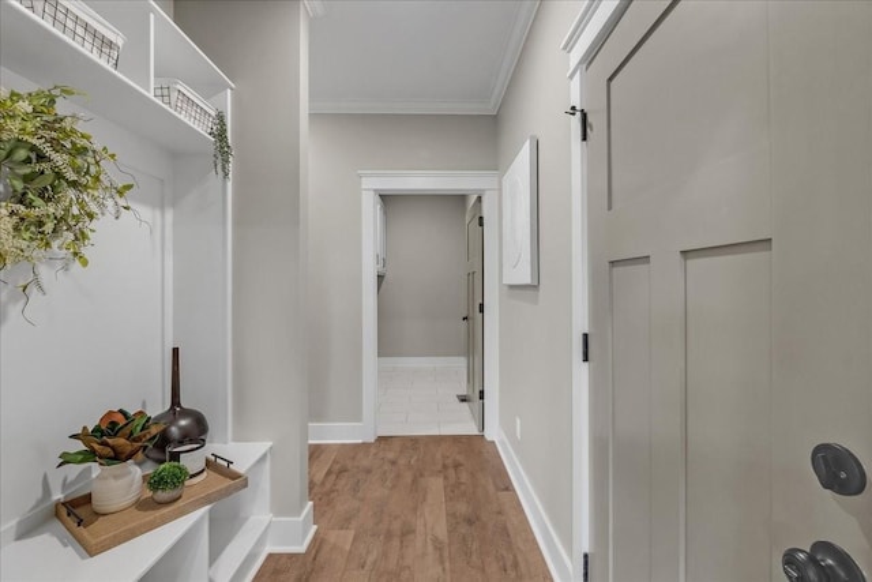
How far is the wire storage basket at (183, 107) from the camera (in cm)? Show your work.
Edges: (155, 81), (213, 126)
Actual span ≈ 28.8 cm
Span in the image = √((213 − 155)² + (126 − 81)²) = 73 px
Focal length ≈ 420 px
Depth = focal length × actual span ÷ span in the image = 420 × 28.8 ÷ 73 = 165.7 cm
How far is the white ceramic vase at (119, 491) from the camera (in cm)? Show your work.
Edges: (115, 463), (115, 512)
Actual span ≈ 14.4 cm
Span in the image = 512 − 463 = 49 px
Depth = focal length × actual span ÷ span in the image = 420 × 14.4 ÷ 49 = 123.4 cm
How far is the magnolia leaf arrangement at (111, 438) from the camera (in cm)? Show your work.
Edges: (56, 466), (165, 426)
Actual span ≈ 34.5 cm
Span in the image = √((165 − 56)² + (466 − 426)²) = 116 px
Depth = focal length × actual span ÷ span in the image = 420 × 34.5 ÷ 116 = 124.9 cm
